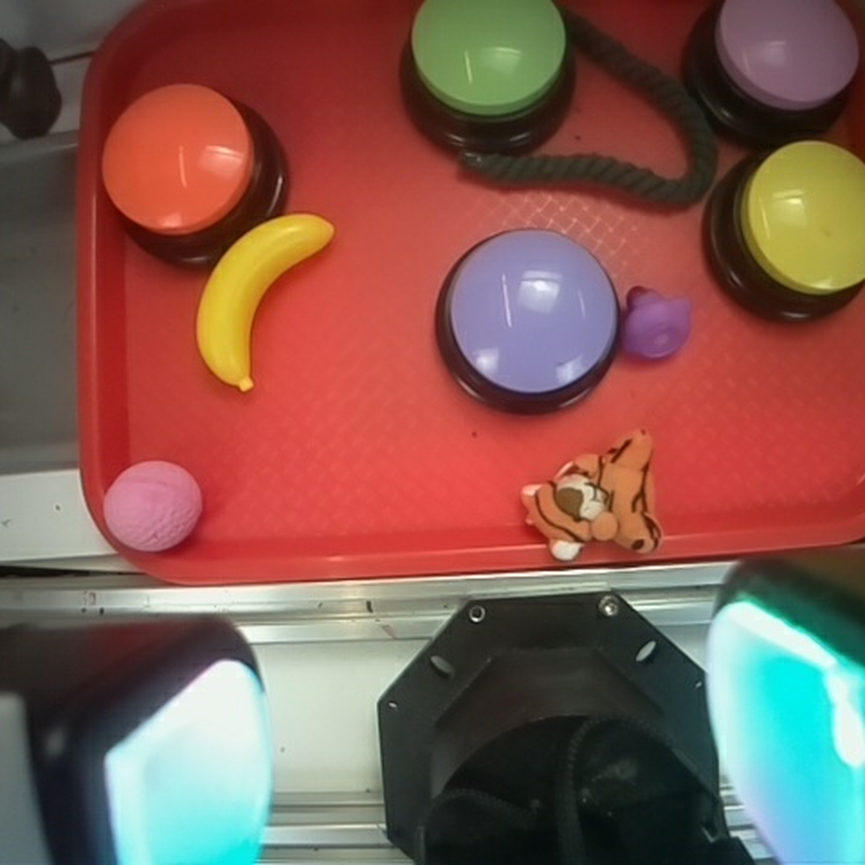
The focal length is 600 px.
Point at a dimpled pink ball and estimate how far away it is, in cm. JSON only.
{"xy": [152, 507], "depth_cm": 25.9}
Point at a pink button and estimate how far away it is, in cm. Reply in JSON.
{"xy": [786, 51], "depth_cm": 27.4}
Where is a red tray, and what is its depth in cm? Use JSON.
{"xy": [328, 514], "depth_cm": 29.1}
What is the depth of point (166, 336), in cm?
29.3
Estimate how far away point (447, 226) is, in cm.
29.7
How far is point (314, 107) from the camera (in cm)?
29.9
